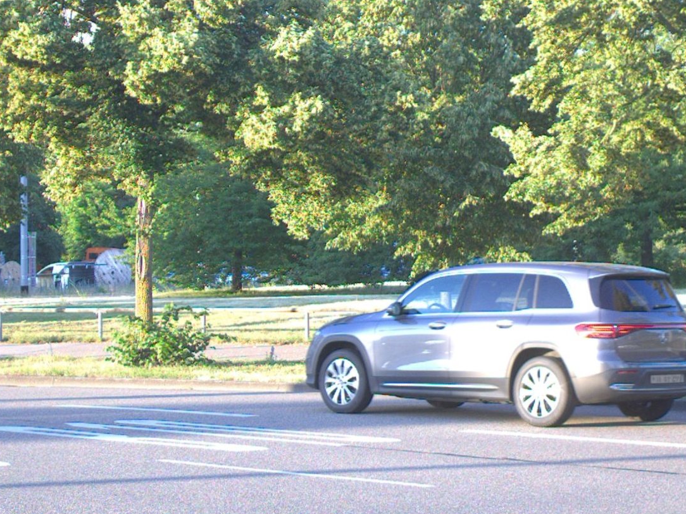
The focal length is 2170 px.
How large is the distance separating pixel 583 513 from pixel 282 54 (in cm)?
1929

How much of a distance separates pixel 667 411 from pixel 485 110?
14.3 m

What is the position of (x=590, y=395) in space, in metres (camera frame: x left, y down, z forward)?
(-2.44, 1.36, 21.45)

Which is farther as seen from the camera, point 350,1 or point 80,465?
point 350,1

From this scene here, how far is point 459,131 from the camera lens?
133 ft

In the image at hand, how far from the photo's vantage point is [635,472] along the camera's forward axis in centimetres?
1696

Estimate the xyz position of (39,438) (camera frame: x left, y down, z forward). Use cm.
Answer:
(279, 166, 1989)

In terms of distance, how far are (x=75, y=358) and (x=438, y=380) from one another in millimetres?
14266

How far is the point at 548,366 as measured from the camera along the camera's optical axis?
863 inches

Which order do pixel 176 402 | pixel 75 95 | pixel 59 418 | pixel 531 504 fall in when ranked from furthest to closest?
pixel 75 95
pixel 176 402
pixel 59 418
pixel 531 504

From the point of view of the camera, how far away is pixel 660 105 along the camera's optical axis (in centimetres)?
2822

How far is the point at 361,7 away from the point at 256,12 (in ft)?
23.2

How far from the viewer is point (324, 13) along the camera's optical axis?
3359 cm

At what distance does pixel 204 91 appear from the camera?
32.0 metres

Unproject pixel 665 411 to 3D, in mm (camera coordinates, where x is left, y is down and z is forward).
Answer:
(-3603, 1711, 24275)

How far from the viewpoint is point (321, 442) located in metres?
19.5

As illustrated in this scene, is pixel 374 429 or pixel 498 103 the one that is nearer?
pixel 374 429

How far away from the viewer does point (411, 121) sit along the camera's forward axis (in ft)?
109

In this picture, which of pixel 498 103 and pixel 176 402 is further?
pixel 498 103

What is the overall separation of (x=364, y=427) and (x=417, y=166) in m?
17.2

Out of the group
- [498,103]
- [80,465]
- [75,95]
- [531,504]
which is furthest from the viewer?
[498,103]

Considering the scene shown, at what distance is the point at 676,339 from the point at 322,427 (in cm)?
358

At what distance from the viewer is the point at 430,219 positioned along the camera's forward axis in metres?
38.7
